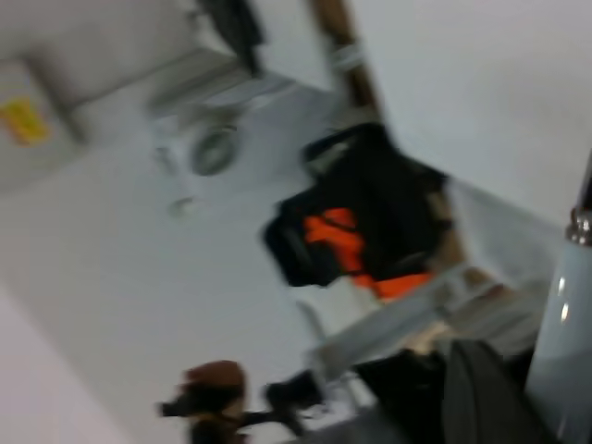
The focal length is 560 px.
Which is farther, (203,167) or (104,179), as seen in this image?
(104,179)

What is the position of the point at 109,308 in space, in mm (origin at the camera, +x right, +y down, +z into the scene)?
(-972, 436, 3029)

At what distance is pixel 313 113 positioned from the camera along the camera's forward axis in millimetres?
2787

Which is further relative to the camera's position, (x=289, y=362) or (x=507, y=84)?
(x=289, y=362)

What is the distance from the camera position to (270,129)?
2742 mm

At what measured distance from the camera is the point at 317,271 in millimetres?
2334

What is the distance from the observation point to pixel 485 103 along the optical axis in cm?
54.5

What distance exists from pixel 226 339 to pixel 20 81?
5.721 feet

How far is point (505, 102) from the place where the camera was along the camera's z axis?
1.695 ft

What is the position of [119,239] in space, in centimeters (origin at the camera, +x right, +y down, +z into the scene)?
(-88.9, 6.2, 293.2)

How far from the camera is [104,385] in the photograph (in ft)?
10.353

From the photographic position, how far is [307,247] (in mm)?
2357

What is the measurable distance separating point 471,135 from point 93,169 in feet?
8.133

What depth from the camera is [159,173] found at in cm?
289.9

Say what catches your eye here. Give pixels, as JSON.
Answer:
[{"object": "blue spoon", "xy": [566, 314]}]

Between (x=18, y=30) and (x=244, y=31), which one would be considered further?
(x=18, y=30)

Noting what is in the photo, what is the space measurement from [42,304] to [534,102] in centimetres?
287.7

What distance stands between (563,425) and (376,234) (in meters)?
1.790
